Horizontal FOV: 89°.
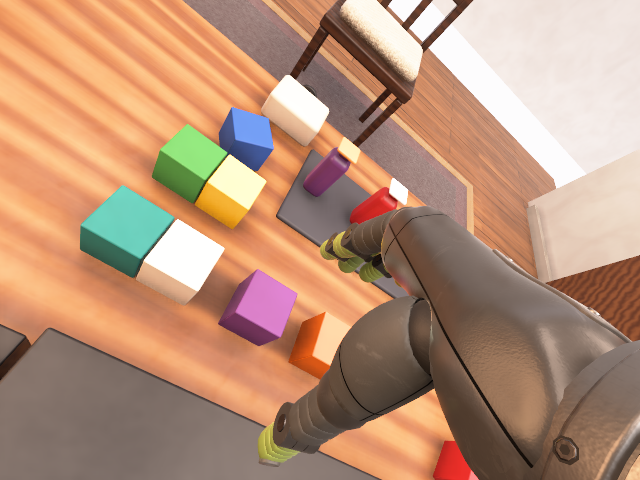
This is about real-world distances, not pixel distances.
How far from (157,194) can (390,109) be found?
1537 mm

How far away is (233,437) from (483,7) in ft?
20.162

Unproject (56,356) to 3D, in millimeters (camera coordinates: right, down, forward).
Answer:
(-153, 68, 187)

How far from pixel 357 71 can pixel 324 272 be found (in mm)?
2472

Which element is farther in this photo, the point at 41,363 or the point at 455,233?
the point at 41,363

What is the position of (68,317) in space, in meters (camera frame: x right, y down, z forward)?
(-0.234, 0.072, 0.301)

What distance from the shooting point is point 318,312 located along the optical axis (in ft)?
1.509

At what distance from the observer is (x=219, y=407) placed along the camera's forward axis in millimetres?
224

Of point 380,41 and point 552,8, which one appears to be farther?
point 552,8

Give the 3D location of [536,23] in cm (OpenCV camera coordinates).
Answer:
(309.8, -309.8, 462.9)

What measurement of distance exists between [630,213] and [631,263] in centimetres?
132.2

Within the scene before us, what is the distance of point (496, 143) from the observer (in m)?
3.746

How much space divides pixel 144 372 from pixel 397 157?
7.436 feet

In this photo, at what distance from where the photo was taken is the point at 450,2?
473.0 cm

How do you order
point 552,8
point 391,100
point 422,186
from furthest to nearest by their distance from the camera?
1. point 552,8
2. point 391,100
3. point 422,186

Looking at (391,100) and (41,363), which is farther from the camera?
(391,100)

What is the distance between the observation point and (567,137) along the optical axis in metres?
5.626

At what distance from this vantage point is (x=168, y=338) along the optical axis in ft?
1.117

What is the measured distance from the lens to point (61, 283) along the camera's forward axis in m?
0.309

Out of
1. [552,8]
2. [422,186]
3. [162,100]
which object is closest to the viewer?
[162,100]

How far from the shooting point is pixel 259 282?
362mm

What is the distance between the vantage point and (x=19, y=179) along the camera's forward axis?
1.065 ft

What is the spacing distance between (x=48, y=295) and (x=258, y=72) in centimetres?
49.7
